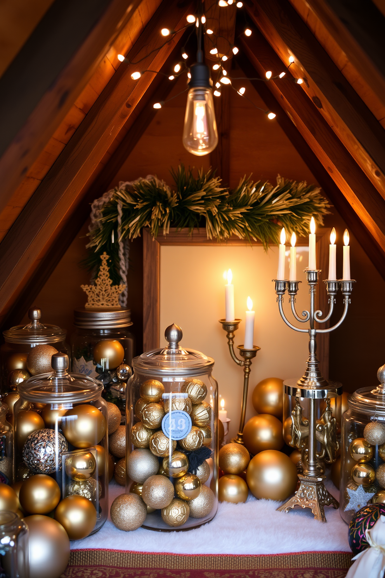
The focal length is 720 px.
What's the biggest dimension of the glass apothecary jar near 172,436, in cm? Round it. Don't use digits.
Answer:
forty centimetres
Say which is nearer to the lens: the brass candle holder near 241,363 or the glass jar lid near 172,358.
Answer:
the glass jar lid
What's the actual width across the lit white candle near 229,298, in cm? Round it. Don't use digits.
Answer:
two centimetres
